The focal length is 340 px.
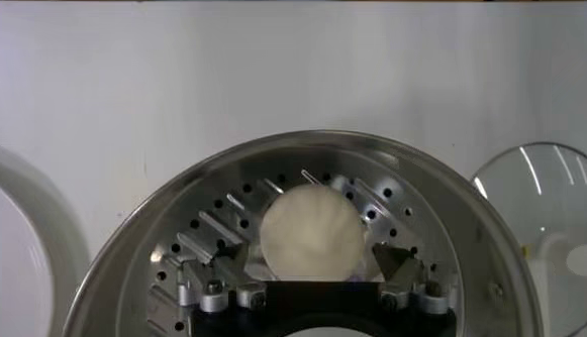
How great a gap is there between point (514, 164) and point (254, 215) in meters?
0.399

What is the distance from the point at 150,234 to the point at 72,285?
22.2 cm

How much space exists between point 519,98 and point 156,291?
506 millimetres

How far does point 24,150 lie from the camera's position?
0.364m

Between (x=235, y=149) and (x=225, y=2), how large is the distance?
286 mm

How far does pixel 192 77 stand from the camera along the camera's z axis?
0.390m

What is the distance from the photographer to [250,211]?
0.255 m

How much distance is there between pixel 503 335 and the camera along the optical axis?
0.246 metres

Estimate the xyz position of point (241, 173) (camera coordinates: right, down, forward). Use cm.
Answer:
(-3.8, 0.4, 25.0)

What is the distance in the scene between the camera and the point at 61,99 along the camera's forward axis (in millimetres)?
369

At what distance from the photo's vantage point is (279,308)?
15.0cm

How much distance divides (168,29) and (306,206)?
28.7cm

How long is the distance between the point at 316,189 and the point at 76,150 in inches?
11.53

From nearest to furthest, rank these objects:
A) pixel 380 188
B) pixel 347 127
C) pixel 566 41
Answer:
pixel 380 188 → pixel 347 127 → pixel 566 41

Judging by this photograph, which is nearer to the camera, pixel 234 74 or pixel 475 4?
pixel 234 74

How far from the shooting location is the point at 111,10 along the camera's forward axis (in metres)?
0.375

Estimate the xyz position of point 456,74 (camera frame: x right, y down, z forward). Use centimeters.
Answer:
(21.7, -12.6, 44.6)

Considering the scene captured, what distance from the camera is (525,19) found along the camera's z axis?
1.518 ft

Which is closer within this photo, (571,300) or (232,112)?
(232,112)

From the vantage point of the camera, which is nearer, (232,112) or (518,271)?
(518,271)

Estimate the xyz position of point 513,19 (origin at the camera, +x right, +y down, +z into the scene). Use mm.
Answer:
(304, -206, 459)

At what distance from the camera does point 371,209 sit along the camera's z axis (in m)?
0.272

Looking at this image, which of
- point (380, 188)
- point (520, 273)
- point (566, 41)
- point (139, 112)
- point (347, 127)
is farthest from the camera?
point (566, 41)
